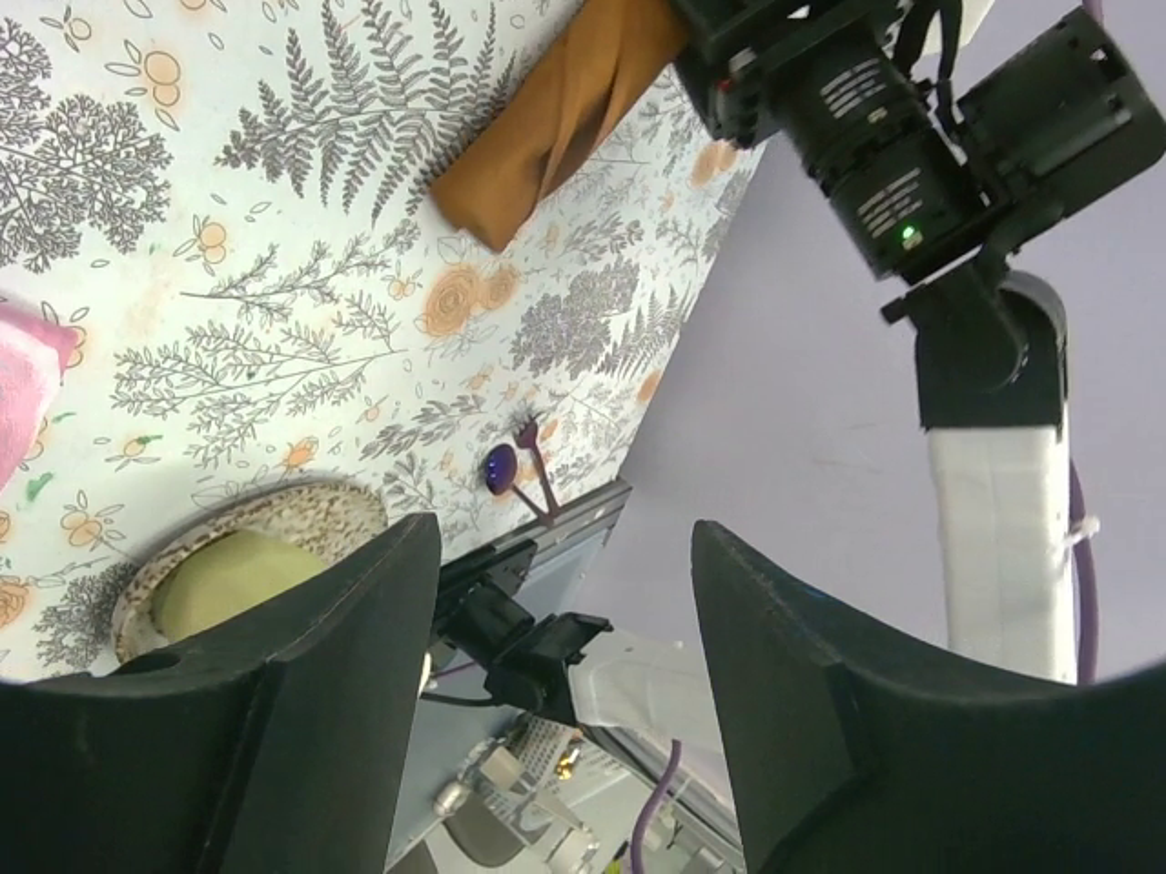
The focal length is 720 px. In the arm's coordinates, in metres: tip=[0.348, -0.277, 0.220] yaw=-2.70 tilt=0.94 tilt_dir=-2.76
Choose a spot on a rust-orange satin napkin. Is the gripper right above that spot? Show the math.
Rust-orange satin napkin: pixel (616, 44)
Spot straight below the gripper: (56, 200)
Error right in the image ≈ 0.251 m
Error up in the image ≈ -0.032 m, ignoring height (the point only appears above the landing spot because of the viewpoint)
Image right, in the arm's axes = (cos(yaw), sin(yaw)) = (cos(-2.70), sin(-2.70)) = (-0.904, -0.427)
Image up, in the arm's axes = (-sin(yaw), cos(yaw)) = (0.427, -0.904)
Move = error right × image right + error up × image up = 0.251 × (-0.904, -0.427) + (-0.032) × (0.427, -0.904) = (-0.241, -0.078) m
Target = tip + move = (0.348, -0.277) + (-0.241, -0.078) = (0.107, -0.355) m
Length of the move = √((-0.241)² + (-0.078)²) = 0.253 m
Lined up (within 0.02 m)? 0.253 ≥ 0.02, so no
